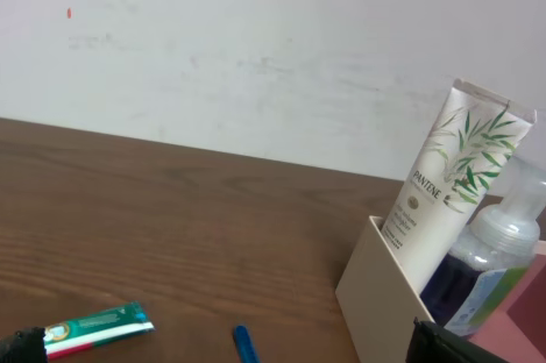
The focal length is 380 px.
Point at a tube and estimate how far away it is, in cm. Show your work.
Pixel: (482, 123)
Opposite edges: (393, 253), (499, 95)
Size in pixels = √((499 - 393)² + (253 - 95)²) = 190 px
Actual size ≈ 12.5 cm
Distance from the camera = focal length · actual size / size in pixels = 380 · 12.5 / 190 = 25.0 cm
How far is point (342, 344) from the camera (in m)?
0.318
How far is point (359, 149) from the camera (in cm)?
61.4
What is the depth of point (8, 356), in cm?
8.1
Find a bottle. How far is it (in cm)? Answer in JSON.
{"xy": [480, 271], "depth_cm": 28.0}
